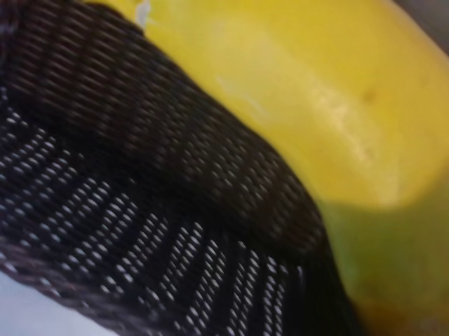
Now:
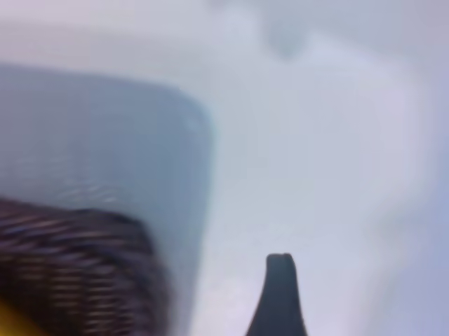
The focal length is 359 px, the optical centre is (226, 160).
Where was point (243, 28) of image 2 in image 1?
out of view
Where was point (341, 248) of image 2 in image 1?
out of view
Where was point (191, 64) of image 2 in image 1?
out of view
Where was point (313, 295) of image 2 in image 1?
out of view
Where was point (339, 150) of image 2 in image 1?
out of view
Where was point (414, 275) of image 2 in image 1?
out of view
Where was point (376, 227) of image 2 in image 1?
out of view
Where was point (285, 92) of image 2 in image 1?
out of view
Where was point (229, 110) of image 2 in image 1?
out of view
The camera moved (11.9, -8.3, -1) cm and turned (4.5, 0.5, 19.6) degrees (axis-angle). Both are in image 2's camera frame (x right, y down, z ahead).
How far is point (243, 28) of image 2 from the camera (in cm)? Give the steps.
In image 1: out of view, so can't triangulate
Depth by eye ≈ 27.2 cm
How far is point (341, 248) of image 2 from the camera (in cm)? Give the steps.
In image 1: out of view, so can't triangulate
Depth by eye ≈ 28.0 cm
